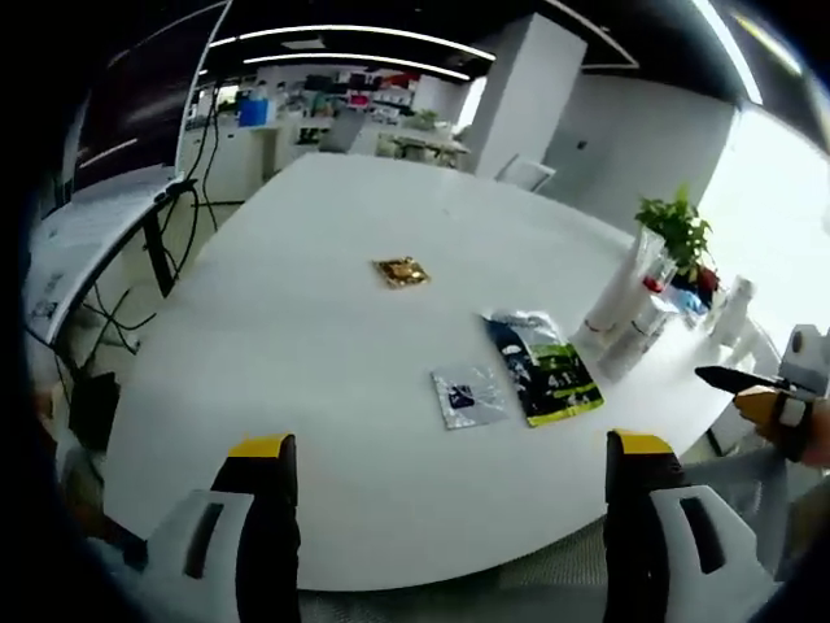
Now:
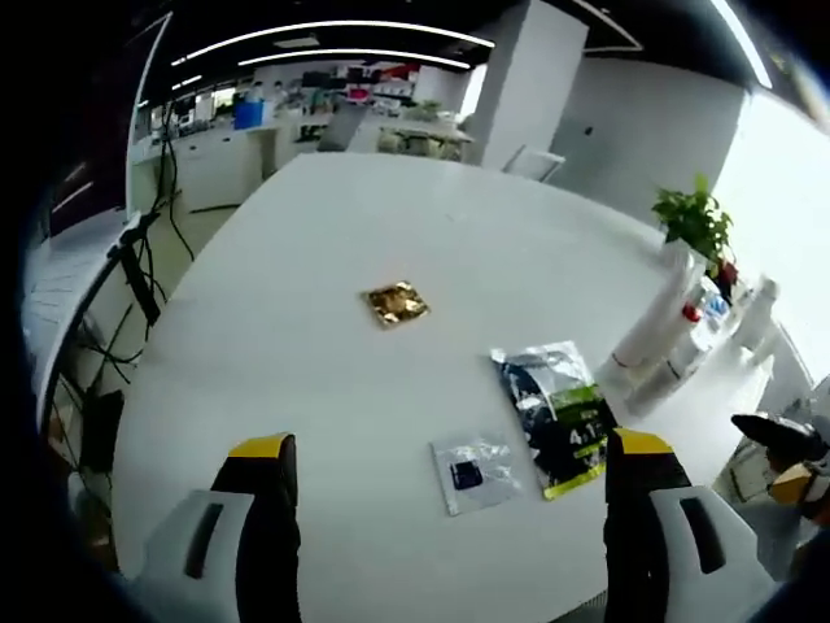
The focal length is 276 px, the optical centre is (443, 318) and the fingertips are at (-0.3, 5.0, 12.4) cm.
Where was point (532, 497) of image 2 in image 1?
[518, 422]
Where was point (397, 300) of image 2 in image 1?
[403, 269]
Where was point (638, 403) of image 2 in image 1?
[609, 359]
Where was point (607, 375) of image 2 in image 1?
[581, 339]
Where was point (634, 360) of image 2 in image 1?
[605, 325]
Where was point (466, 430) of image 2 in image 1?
[460, 363]
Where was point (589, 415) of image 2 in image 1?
[565, 367]
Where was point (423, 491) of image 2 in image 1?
[423, 408]
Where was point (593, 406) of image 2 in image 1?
[568, 360]
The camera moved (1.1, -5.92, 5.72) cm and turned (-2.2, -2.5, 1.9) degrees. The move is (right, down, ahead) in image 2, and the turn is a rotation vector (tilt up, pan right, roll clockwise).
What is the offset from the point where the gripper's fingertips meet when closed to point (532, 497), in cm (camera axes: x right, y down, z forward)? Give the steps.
Same point in image 1: (518, 422)
Lens distortion: too large to triangulate
Depth by eye ~ 18.2 cm
Right of the camera ~ 7.3 cm
Down from the camera ~ 14.6 cm
From the fingertips = (right, down, depth) - fingertips = (7.3, 14.6, 18.2) - (-0.3, 5.0, 12.4) = (7.6, 9.6, 5.8) cm
Would closing now pinch that exact spot? no
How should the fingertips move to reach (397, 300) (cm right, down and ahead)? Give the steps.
Same point in image 1: (403, 269)
Lens distortion: small
Without the rotation = (403, 269) rotated by (2.2, 2.5, -1.9) degrees = (413, 259)
Disparity in y = 259 - 300 = -41 px
Pixels from centre = 259 - 318 = -59 px
Depth = (focal length * move down - pixels from centre * move ahead) / disparity = (276 * (-5.92) - (-59) * 5.72) / (-41) = (-1633.92 - (-337.48)) / (-41) = -1296.44 / (-41) = 31.6 cm
Right of the camera ~ -5.2 cm
Down from the camera ~ -2.2 cm
From the fingertips = (right, down, depth) - fingertips = (-5.2, -2.2, 31.6) - (-0.3, 5.0, 12.4) = (-4.9, -7.2, 19.2) cm
Would closing now pinch that exact spot? no
